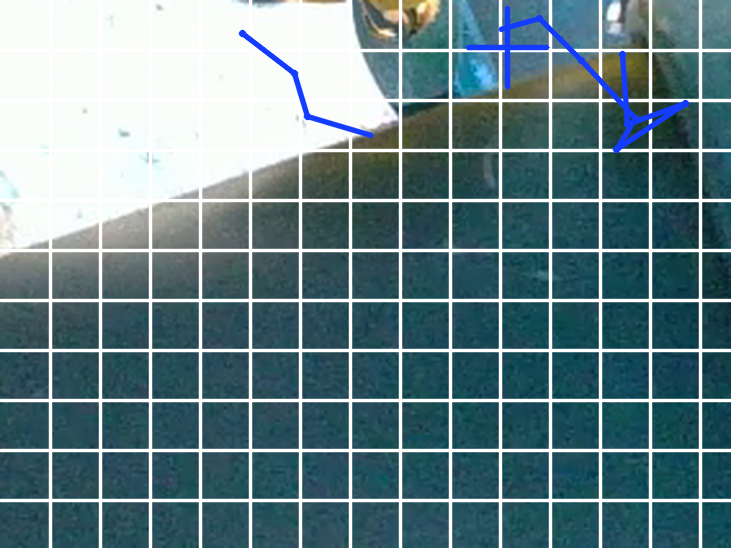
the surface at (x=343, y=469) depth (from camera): 2 in
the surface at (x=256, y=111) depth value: 7 in
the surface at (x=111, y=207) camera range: 5 in
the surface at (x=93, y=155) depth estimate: 5 in
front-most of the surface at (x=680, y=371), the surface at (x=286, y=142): the surface at (x=680, y=371)
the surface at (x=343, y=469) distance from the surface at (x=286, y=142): 6 in
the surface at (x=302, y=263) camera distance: 2 in
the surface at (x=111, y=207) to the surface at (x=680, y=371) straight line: 3 in
